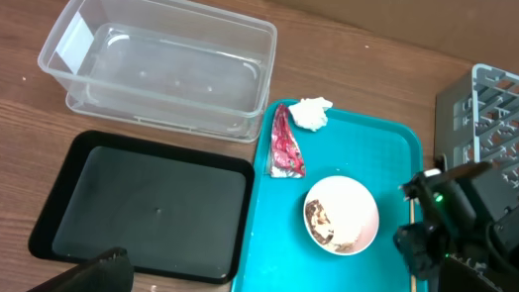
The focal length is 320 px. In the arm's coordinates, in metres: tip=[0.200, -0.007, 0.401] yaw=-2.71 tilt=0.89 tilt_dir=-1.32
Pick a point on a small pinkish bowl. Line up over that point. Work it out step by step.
Small pinkish bowl: at (338, 190)
Going straight down, the gripper lands at: (224, 284)
Gap right in the picture ≈ 0.168 m
Gap up in the picture ≈ 0.145 m
Picture right, in the arm's axes = (cos(yaw), sin(yaw)) = (cos(-2.71), sin(-2.71)) = (-0.908, -0.418)
Picture up, in the arm's axes = (-sin(yaw), cos(yaw)) = (0.418, -0.908)
Move = gap right × picture right + gap up × picture up = 0.168 × (-0.908, -0.418) + 0.145 × (0.418, -0.908) = (-0.092, -0.202) m
Target = tip + move = (0.200, -0.007) + (-0.092, -0.202) = (0.108, -0.209) m
Distance to move = √((-0.092)² + (-0.202)²) = 0.222 m
Already lined up (within 0.02 m)? 0.222 ≥ 0.02, so no
